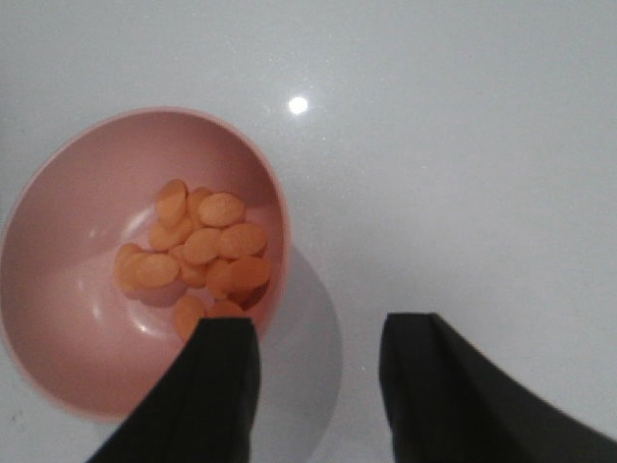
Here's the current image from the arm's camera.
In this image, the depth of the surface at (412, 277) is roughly 25 cm.
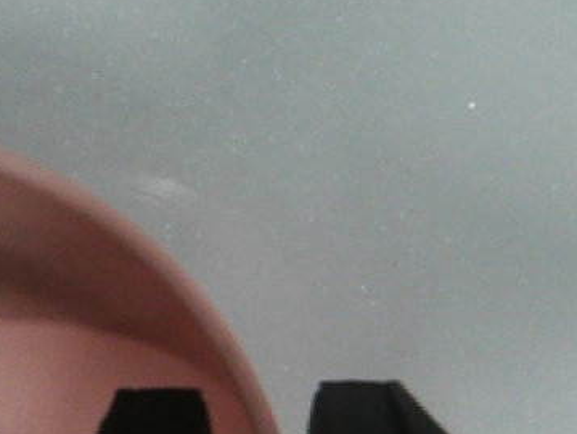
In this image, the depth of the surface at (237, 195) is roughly 17 cm.
